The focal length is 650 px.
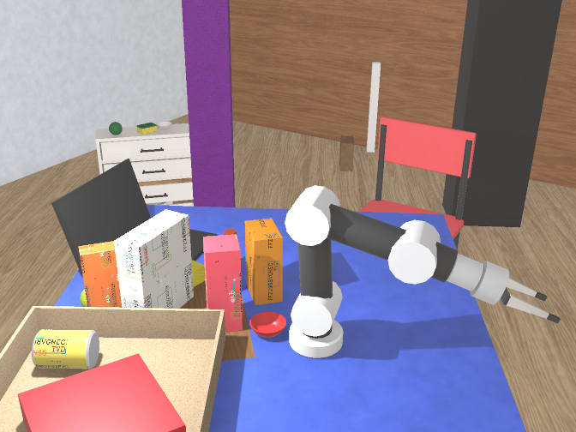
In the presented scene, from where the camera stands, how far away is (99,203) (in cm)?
166.7

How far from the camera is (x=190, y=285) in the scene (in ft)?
4.943

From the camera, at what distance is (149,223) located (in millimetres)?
1397

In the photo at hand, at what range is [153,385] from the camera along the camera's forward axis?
1.154 metres

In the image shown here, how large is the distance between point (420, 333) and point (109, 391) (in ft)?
2.165

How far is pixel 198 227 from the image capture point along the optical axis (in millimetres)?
1858

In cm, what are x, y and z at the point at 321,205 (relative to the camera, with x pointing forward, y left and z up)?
(120.2, -6.3, 2.0)

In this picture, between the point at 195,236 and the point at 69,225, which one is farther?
the point at 195,236

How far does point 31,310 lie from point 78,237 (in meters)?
0.287

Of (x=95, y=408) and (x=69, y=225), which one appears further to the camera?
(x=69, y=225)

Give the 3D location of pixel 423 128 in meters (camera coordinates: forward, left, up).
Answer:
(2.728, -0.577, 0.373)

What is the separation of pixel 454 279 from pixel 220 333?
1.539ft

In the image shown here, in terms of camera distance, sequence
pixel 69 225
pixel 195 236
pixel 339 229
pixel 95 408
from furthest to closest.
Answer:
1. pixel 195 236
2. pixel 69 225
3. pixel 339 229
4. pixel 95 408

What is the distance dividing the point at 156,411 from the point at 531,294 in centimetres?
72.7

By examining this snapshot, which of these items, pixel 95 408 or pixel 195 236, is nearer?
pixel 95 408

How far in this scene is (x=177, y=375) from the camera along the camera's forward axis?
4.159ft

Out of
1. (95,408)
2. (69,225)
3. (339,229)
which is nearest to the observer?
(95,408)

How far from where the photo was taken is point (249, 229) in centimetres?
147.3

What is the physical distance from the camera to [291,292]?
5.082 feet

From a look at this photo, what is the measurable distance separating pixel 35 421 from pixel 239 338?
44.8 cm

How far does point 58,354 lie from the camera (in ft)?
4.084

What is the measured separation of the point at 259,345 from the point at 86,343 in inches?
13.71

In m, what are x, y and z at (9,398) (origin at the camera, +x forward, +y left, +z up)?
(1.208, 0.516, -0.338)
